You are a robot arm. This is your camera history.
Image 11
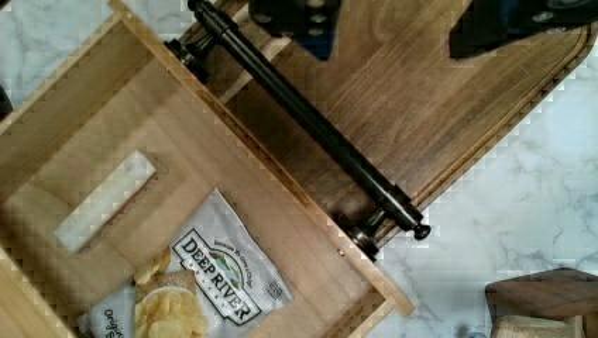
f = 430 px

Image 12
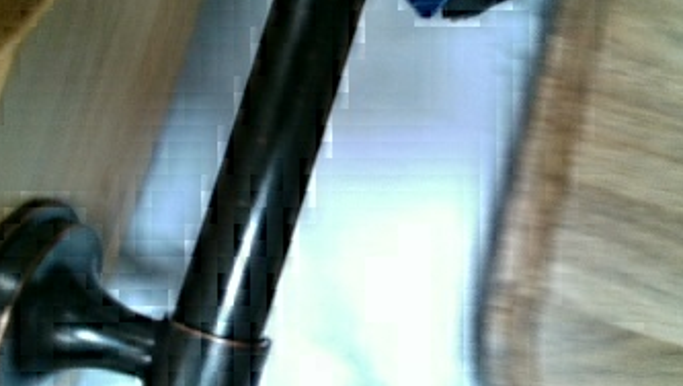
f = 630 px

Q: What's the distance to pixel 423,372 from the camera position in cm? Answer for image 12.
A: about 25.4 cm
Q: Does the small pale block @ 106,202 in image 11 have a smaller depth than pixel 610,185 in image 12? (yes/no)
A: no
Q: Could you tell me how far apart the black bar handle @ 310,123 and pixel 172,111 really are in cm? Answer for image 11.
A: about 16.3 cm
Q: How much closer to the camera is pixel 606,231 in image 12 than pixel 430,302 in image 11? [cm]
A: 18.2 cm
